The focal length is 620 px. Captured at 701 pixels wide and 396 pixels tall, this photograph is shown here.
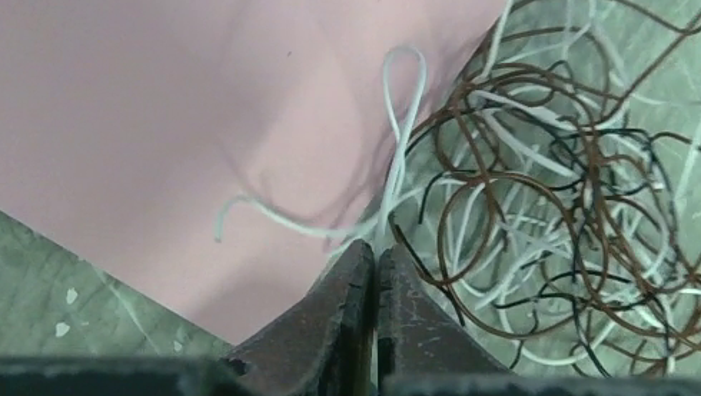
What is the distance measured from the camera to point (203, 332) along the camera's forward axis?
0.215 meters

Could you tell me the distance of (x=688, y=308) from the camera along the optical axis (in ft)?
0.916

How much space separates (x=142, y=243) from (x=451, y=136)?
11.5cm

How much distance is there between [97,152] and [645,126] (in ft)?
0.717

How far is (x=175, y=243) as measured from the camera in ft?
0.678

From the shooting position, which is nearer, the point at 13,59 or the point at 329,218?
the point at 13,59

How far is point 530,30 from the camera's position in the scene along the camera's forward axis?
0.239m

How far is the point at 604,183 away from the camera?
250 mm

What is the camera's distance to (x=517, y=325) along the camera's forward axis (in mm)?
253

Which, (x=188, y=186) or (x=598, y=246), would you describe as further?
(x=598, y=246)

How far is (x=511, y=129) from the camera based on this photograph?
240 millimetres

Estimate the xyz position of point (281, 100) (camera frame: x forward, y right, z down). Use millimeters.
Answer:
(212, -23, -33)

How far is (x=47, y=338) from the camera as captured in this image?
0.202 meters

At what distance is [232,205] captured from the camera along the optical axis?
0.692ft

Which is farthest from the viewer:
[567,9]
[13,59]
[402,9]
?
[567,9]

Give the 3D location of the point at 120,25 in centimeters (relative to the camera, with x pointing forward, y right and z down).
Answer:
(19.5, -7.0, -5.3)

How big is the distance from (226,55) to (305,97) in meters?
0.029

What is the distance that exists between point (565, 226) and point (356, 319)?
0.181 meters

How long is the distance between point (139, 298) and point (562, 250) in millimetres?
162

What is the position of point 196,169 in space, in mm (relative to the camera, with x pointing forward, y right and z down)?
(206, -50, -9)

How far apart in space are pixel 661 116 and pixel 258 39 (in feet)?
0.588

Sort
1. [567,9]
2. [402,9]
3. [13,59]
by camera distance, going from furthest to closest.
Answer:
1. [567,9]
2. [402,9]
3. [13,59]

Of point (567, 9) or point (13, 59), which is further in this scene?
point (567, 9)
